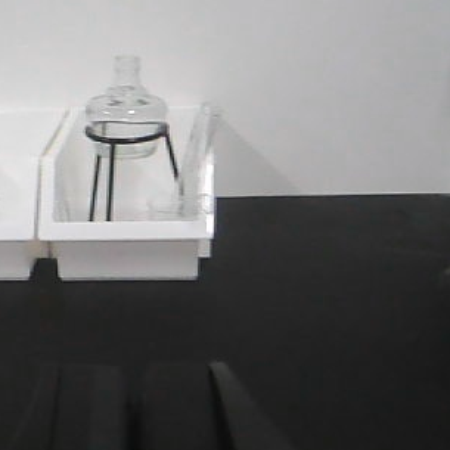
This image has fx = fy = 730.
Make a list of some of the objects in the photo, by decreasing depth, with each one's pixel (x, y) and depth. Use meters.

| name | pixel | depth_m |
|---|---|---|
| clear glass flask | [126, 109] | 0.663 |
| white plastic bin | [146, 238] | 0.626 |

